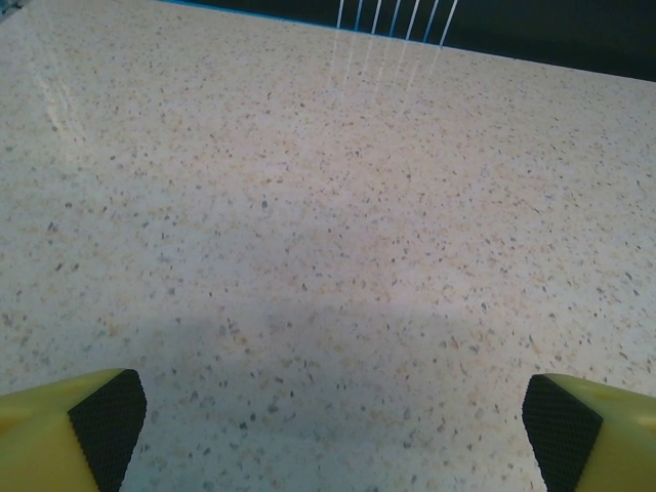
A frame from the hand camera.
| depth reading for pixel (517, 240) (mm) | 233 |
| pixel (551, 180) camera depth (mm) | 275 |
| camera-to-pixel (513, 103) distance (mm) | 340 |
| measured distance pixel (517, 240) to pixel (551, 180) (mm) | 74 |
| Euclidean distance pixel (513, 103) to pixel (269, 32) (mm) | 226 |
